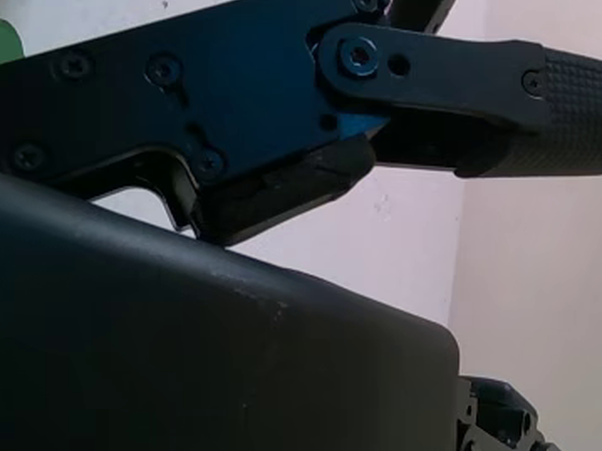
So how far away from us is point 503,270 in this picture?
around 67.6 cm
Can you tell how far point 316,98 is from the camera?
around 8.6 cm
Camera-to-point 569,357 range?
around 63.1 cm
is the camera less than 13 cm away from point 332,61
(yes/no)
yes
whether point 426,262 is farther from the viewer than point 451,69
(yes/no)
yes
